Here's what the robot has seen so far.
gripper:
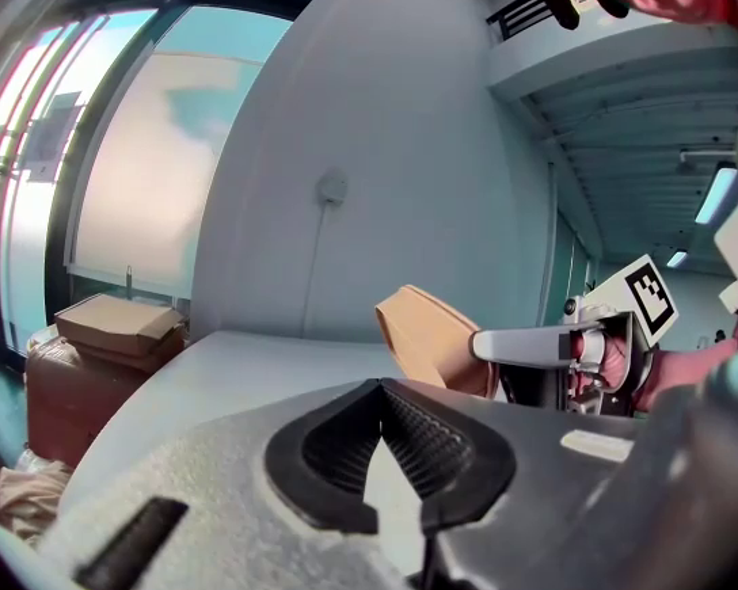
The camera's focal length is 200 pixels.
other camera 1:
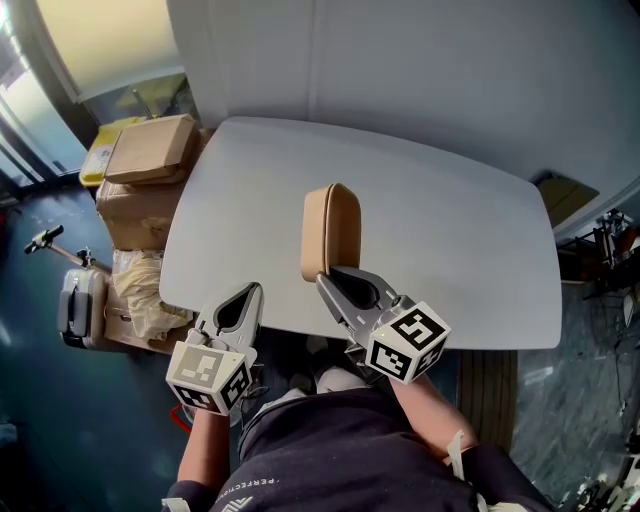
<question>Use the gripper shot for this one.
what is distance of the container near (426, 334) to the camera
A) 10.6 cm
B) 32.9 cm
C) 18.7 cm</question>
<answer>C</answer>
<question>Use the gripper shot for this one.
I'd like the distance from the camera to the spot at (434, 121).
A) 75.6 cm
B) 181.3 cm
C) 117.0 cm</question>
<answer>A</answer>
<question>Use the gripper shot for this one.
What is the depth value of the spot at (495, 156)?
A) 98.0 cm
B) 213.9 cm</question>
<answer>A</answer>
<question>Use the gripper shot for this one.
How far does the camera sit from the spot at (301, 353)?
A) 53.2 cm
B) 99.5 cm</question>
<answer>A</answer>
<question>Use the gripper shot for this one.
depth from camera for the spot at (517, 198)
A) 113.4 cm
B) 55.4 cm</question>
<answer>A</answer>
